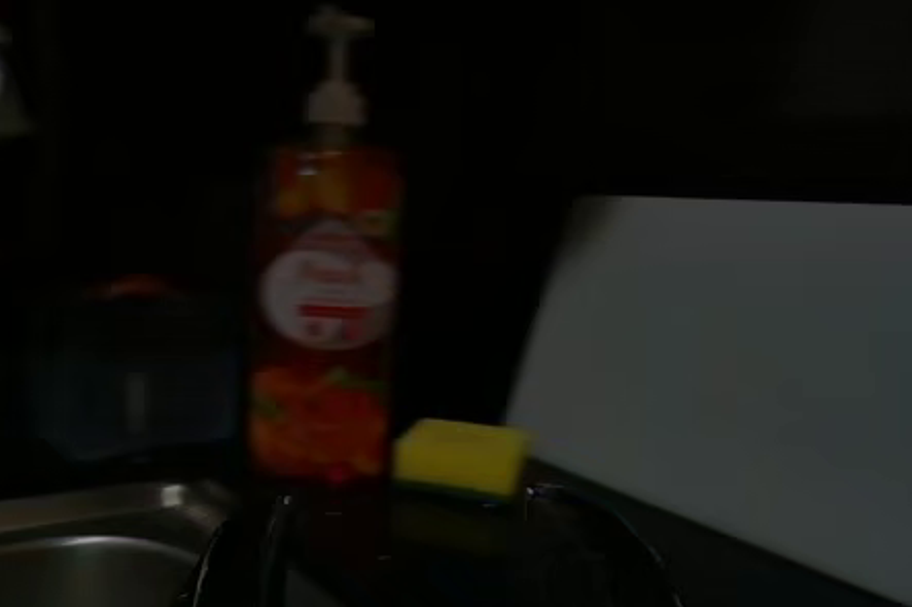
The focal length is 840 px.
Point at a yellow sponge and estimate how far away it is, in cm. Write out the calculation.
Position in the image: (458, 457)
Edge pixels: (396, 445), (524, 466)
Apparent size = sqrt((524 - 396)^2 + (466 - 445)^2) = 130 px
Physical size ≈ 7.8 cm
Depth = focal length * physical size / apparent size = 840 * 7.8 / 130 = 50.4 cm
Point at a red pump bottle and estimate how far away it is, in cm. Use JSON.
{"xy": [328, 324], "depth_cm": 48.8}
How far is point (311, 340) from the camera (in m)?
0.49
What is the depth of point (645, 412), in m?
0.54
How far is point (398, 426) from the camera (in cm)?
56.6
